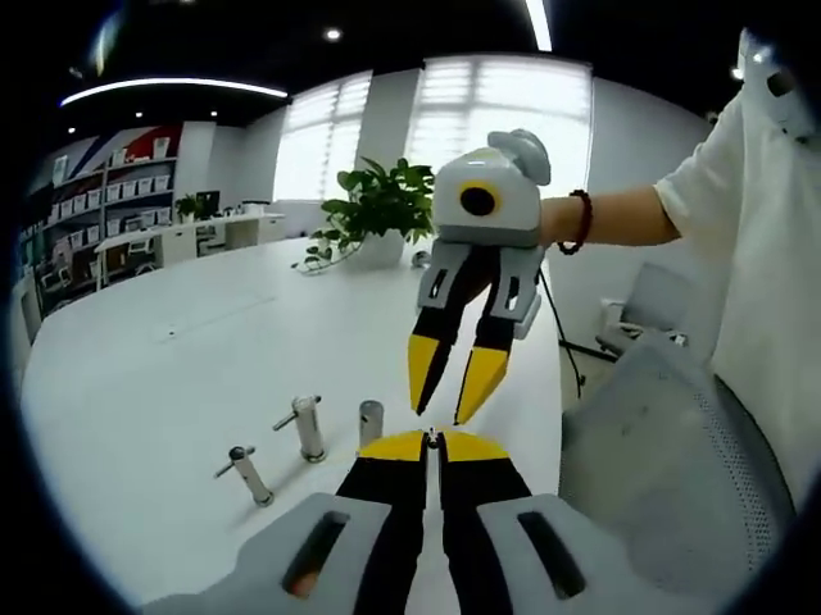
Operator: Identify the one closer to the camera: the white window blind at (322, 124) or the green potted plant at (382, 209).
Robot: Going with the green potted plant.
